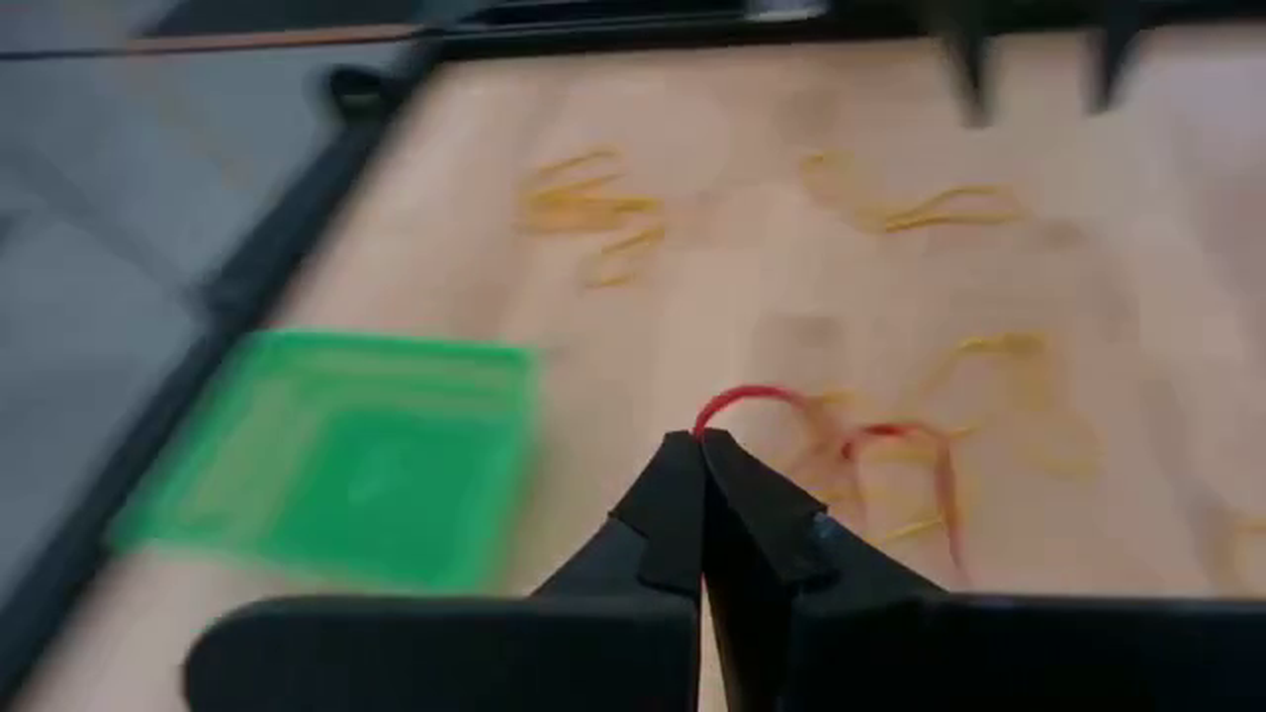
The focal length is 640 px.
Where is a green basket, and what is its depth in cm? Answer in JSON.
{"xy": [341, 471], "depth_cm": 32.8}
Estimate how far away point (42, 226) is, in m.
2.06
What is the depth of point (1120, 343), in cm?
30.4
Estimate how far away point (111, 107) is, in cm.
247.6
